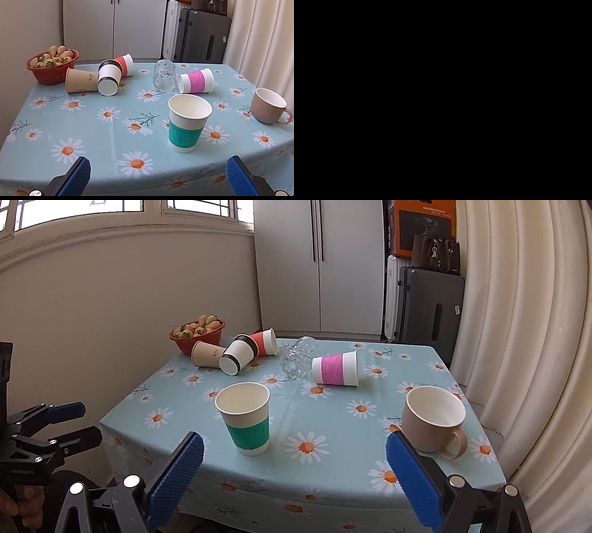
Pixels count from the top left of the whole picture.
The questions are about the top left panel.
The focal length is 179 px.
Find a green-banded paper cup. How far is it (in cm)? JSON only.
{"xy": [187, 127], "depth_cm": 28.7}
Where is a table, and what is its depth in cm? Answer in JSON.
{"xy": [49, 144], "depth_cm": 30.0}
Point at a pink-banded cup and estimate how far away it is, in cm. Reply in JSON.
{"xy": [195, 80], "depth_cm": 48.8}
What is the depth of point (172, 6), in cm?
149.2
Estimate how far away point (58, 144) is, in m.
0.305
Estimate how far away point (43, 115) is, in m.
0.368
